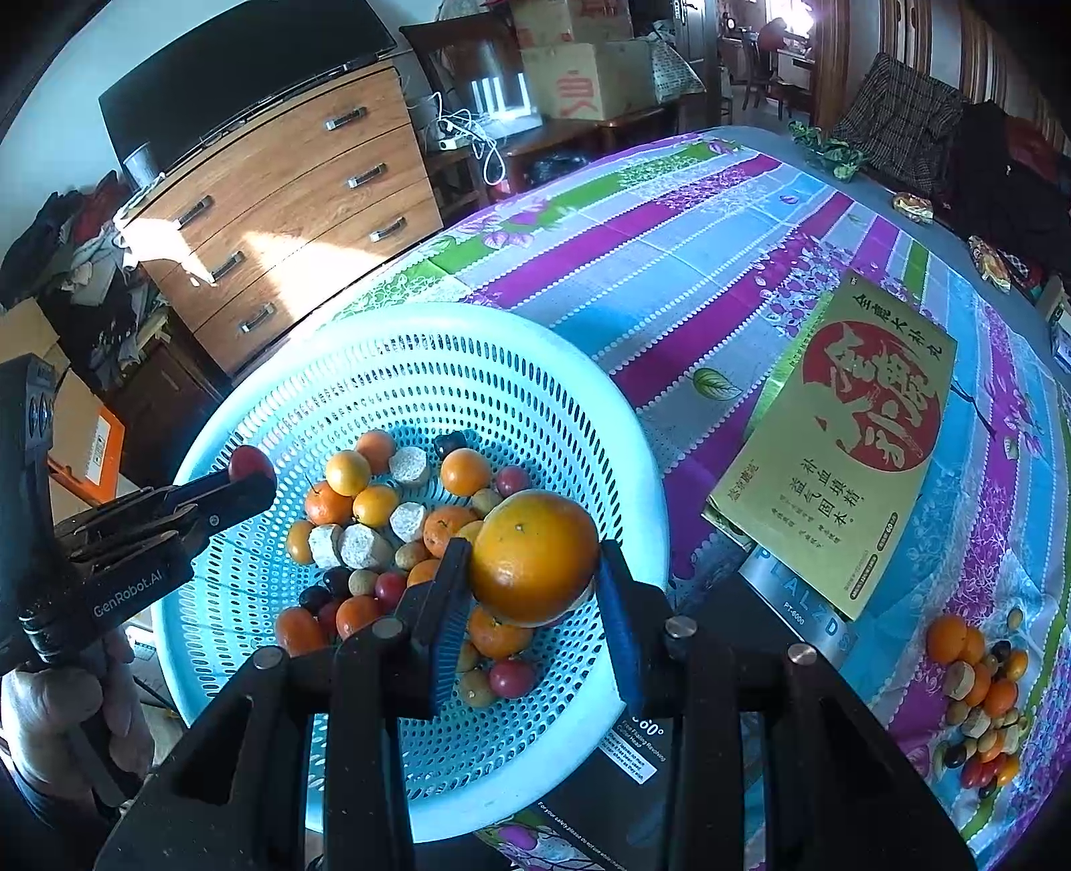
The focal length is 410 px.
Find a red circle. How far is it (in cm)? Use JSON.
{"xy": [851, 436], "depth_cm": 19.8}
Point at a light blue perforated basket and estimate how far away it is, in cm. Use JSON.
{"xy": [536, 376], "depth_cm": 26.9}
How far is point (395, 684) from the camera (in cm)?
6.4
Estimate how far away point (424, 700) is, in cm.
6.1
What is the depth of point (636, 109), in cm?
116.3
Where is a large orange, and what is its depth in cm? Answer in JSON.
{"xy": [534, 557], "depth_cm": 10.0}
